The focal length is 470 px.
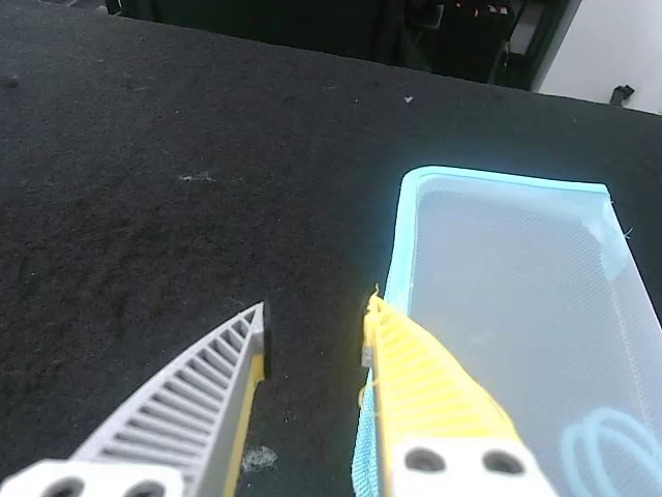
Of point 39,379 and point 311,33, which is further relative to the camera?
point 311,33

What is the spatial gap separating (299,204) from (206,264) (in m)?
0.073

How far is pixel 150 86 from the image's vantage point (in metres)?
0.388

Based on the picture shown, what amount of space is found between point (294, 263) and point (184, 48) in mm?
282

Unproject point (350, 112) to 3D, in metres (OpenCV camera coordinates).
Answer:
(0.025, -0.106, 0.384)

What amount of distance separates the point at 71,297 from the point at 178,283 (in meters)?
0.052

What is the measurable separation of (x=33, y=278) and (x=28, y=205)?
2.35 inches

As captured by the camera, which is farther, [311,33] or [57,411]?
[311,33]

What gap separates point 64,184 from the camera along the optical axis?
297 millimetres

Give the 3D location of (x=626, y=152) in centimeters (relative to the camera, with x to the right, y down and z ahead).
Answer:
(24.3, -7.1, 37.3)

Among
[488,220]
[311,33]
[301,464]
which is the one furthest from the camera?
[311,33]

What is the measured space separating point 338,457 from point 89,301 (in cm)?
14.5

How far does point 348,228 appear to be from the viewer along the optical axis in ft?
0.949

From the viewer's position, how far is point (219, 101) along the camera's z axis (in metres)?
0.378

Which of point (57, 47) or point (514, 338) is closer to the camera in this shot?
point (514, 338)

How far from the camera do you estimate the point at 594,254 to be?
26.0cm

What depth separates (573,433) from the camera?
0.195 metres

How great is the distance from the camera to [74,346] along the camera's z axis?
22.4 centimetres

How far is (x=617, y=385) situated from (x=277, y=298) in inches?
6.41

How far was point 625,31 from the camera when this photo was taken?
5.156 ft

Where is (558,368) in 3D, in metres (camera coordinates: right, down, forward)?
(0.107, 0.056, 0.212)

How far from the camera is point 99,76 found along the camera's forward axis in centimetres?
39.3

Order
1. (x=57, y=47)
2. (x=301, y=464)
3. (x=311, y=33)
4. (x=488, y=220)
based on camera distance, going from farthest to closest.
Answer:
1. (x=311, y=33)
2. (x=57, y=47)
3. (x=488, y=220)
4. (x=301, y=464)
